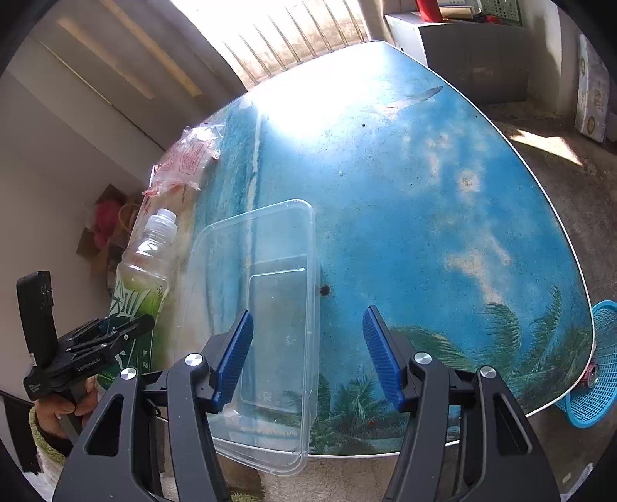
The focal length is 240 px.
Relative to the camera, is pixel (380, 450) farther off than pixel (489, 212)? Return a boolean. false
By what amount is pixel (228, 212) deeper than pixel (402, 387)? 0.187 m
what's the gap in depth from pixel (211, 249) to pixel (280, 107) 0.069 m
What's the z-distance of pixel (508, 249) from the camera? 0.116 m
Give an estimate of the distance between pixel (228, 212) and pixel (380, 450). 0.260 m
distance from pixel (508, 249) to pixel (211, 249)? 0.267 m
